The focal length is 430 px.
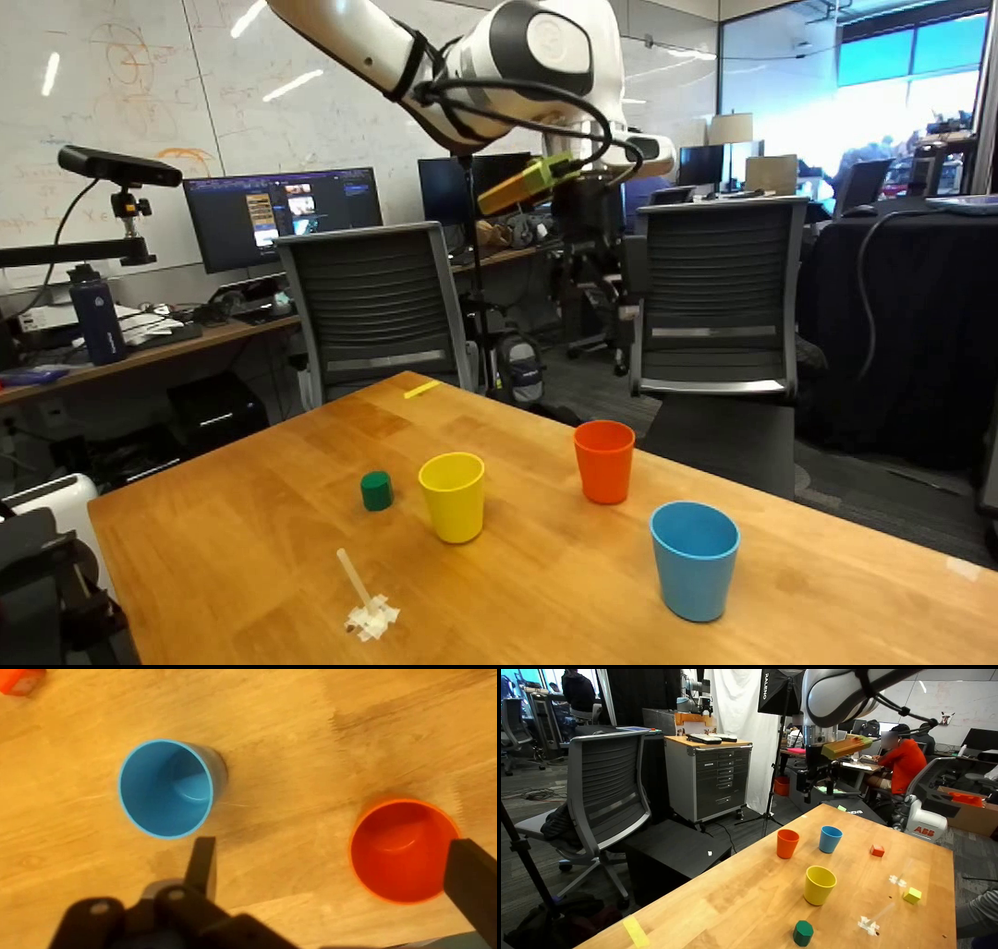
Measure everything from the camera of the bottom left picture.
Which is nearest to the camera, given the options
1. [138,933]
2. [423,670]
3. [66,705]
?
[138,933]

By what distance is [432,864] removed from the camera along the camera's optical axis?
0.34 meters

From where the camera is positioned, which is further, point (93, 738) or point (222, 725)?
point (93, 738)

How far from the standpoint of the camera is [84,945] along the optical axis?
0.310 ft

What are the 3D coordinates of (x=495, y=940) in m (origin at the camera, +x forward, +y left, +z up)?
(0.131, -0.075, -0.040)

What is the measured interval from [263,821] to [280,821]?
0.02 metres

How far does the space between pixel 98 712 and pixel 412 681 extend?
11.31 inches

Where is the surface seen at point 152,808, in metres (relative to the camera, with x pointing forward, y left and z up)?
(0.364, 0.081, 0.001)

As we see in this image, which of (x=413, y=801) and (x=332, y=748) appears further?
(x=332, y=748)

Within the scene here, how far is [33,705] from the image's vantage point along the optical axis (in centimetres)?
42.5

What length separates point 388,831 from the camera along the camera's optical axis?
1.249 ft

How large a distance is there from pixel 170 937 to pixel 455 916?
1.148 ft

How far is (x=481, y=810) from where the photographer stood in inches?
14.31

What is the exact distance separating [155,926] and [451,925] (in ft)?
1.16

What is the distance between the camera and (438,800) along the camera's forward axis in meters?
0.37

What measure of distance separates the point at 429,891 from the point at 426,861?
37mm

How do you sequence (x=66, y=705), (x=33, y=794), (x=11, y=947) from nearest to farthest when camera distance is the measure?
(x=66, y=705), (x=33, y=794), (x=11, y=947)

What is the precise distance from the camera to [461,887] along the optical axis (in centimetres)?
15.0

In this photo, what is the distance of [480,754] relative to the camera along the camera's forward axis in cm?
35.4

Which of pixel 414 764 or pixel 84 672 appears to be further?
pixel 84 672

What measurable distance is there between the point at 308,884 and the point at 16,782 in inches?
12.47

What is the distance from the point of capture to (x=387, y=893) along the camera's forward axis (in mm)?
324

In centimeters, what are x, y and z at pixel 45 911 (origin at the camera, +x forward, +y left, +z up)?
(47.7, 22.3, -11.3)
